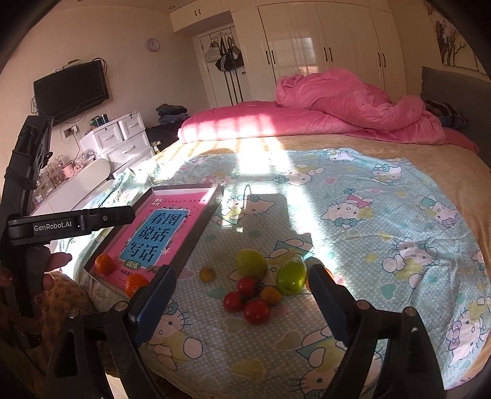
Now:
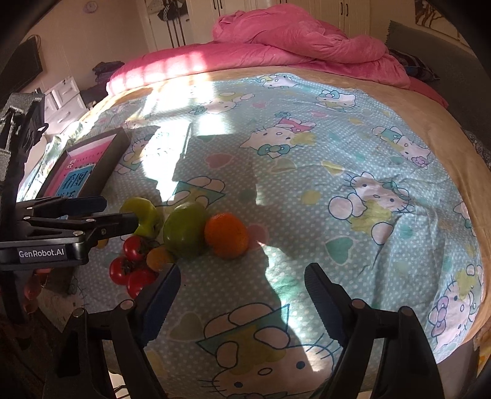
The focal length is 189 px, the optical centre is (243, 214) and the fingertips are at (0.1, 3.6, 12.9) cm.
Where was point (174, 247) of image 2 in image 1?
[284, 287]
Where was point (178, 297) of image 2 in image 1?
[281, 321]
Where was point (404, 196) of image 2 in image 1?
[433, 253]
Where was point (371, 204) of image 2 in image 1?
[409, 261]
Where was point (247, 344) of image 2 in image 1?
[330, 349]
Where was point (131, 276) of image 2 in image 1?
[250, 305]
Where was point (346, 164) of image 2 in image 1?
[394, 232]
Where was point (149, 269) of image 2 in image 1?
[263, 302]
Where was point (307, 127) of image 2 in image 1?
[367, 202]
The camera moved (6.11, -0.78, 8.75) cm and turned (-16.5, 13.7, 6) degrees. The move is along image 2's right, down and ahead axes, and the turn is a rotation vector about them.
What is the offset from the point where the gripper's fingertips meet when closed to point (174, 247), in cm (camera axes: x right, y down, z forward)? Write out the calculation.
Match in image 1: (284, 287)
Lens distortion: too large to triangulate
Depth ≈ 15.1 cm
Right of the camera ≈ -5.9 cm
Down from the camera ≈ 2.8 cm
Offset = (right, down, depth) − fingertips = (-5.9, 2.8, 15.1) − (0.1, 3.6, 12.9) = (-6.0, -0.8, 2.2) cm
Between the fingers? no
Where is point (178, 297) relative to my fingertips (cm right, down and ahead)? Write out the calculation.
Match in image 1: (281, 321)
Lens distortion: too large to triangulate
Depth ≈ 14.0 cm
Right of the camera ≈ -5.5 cm
Down from the camera ≈ 6.9 cm
Offset = (right, down, depth) − fingertips = (-5.5, 6.9, 14.0) − (0.1, 3.6, 12.9) = (-5.6, 3.3, 1.1) cm
Between the fingers? no
